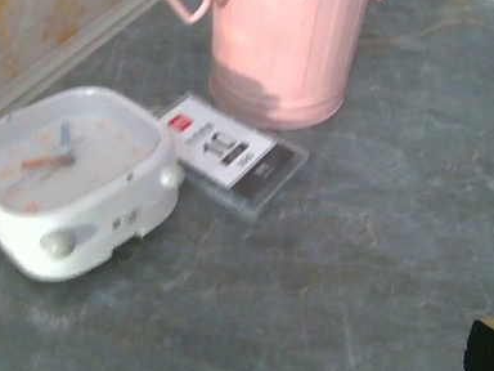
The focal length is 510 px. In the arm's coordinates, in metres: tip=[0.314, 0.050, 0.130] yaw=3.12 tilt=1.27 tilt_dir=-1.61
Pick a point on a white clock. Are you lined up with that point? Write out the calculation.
White clock: at (73, 175)
Where the gripper would land if lowered vertically: below the image
Error right in the image ≈ -0.062 m
Error up in the image ≈ 0.122 m
Image right, in the arm's axes = (cos(yaw), sin(yaw)) = (cos(3.12), sin(3.12)) = (-1.000, 0.022)
Image up, in the arm's axes = (-sin(yaw), cos(yaw)) = (-0.022, -1.000)
Move = error right × image right + error up × image up = -0.062 × (-1.000, 0.022) + 0.122 × (-0.022, -1.000) = (0.059, -0.123) m
Target = tip + move = (0.314, 0.050) + (0.059, -0.123) = (0.373, -0.073) m
Distance to move = √(0.059² + (-0.123)²) = 0.136 m
Lined up (within 0.02 m)? 0.136 ≥ 0.02, so no
